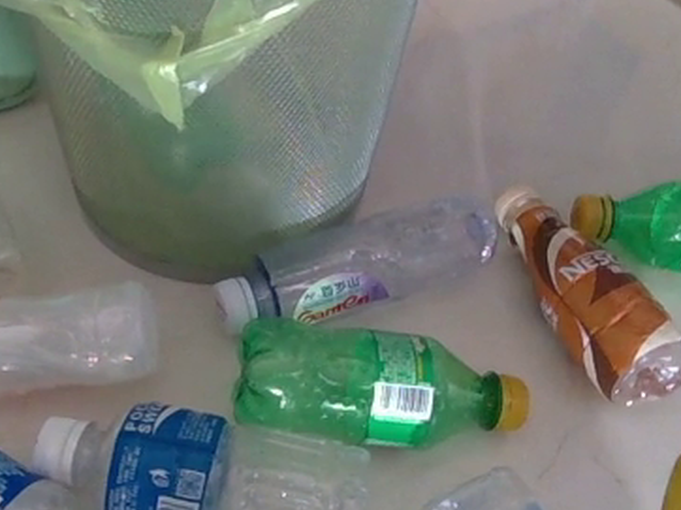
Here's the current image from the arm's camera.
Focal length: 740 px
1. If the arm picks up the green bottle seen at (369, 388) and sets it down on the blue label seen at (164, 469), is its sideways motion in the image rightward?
no
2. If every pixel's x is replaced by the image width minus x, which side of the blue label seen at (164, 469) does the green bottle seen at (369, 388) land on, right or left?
left
